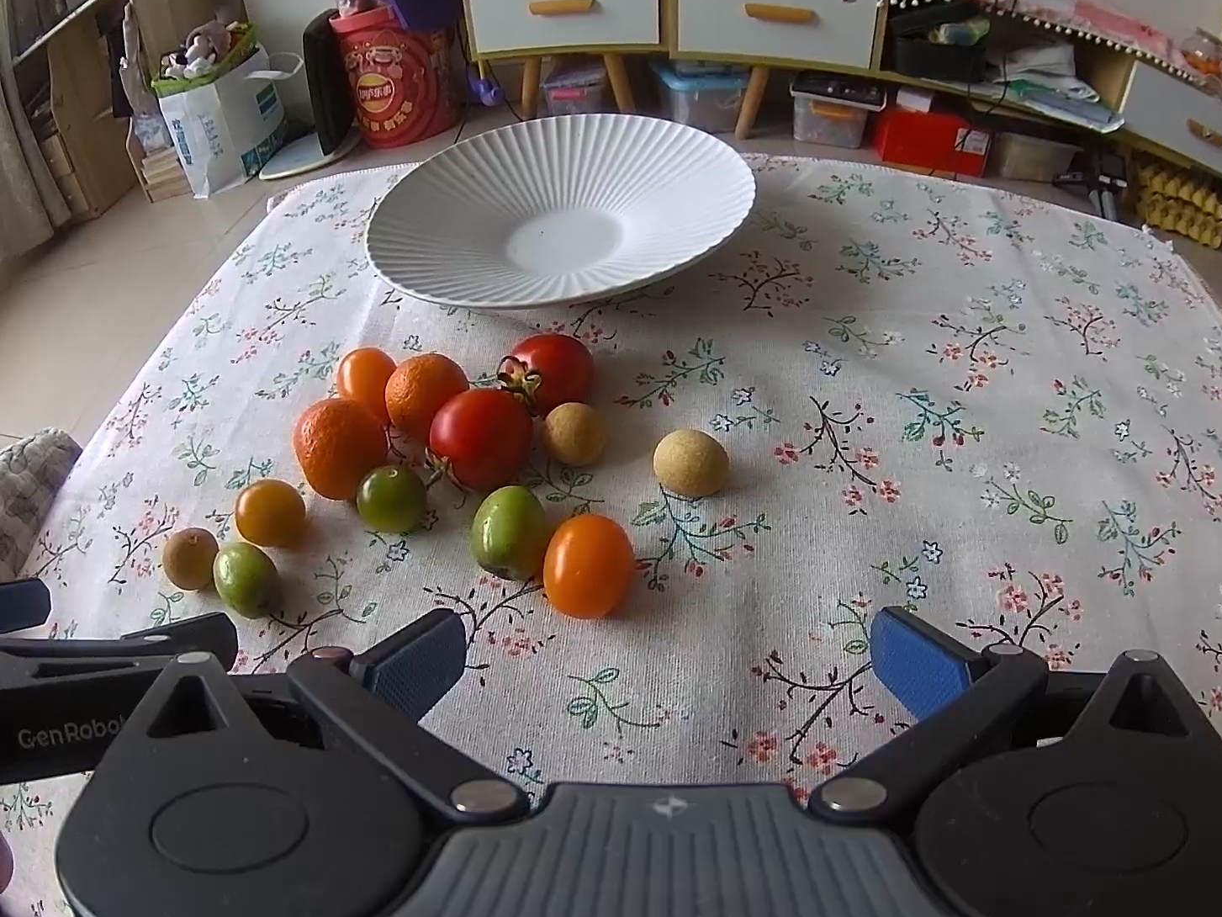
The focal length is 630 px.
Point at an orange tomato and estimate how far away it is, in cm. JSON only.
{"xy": [587, 565], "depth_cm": 19.5}
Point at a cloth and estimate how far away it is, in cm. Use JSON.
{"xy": [1052, 443], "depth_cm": 25.1}
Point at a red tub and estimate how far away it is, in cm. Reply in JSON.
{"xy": [396, 86], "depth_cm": 106.0}
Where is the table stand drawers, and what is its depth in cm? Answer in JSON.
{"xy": [665, 2], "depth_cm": 88.4}
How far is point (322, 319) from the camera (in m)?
0.31
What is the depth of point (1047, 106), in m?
0.88
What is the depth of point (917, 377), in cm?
27.6
